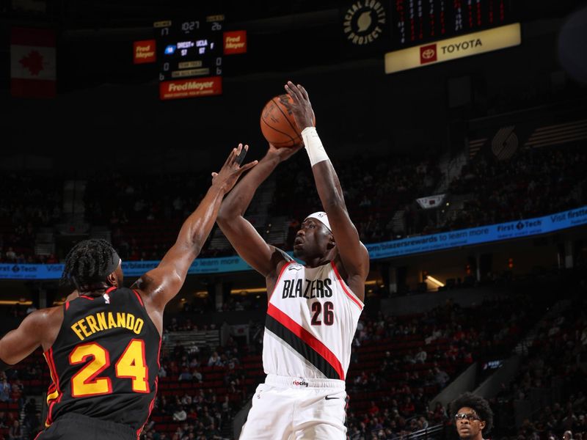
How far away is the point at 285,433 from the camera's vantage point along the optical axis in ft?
15.6

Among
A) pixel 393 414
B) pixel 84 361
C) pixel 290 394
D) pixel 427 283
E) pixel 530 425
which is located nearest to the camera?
pixel 84 361

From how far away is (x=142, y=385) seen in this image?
363 centimetres

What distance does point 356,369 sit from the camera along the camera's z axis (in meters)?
24.5

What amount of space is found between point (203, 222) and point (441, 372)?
60.4 feet

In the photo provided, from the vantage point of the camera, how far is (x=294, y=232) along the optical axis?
1189 inches

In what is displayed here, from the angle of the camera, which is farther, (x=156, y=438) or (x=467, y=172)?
(x=467, y=172)

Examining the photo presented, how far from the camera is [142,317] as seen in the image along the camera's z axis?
3740mm

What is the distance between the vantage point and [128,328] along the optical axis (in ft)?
12.1

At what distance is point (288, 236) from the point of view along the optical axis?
98.5 feet

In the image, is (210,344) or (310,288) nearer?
(310,288)

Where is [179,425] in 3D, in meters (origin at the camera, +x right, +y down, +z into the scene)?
(-3.18, 5.73, 21.98)

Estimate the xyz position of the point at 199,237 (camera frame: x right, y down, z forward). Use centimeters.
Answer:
(-51, 10, 433)

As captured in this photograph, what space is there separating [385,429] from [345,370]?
14.1 metres

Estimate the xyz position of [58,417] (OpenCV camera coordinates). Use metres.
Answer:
(-1.05, 0.88, 3.53)

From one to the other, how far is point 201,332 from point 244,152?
2471 centimetres

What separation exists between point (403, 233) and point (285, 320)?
23.8m

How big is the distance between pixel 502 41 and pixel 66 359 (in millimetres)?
23291

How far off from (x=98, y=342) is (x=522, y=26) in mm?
25826

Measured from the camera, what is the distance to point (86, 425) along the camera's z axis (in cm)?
344

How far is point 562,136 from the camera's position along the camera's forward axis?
98.1ft

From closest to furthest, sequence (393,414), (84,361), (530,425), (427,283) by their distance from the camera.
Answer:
(84,361)
(530,425)
(393,414)
(427,283)

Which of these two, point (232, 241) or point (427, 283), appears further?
point (427, 283)
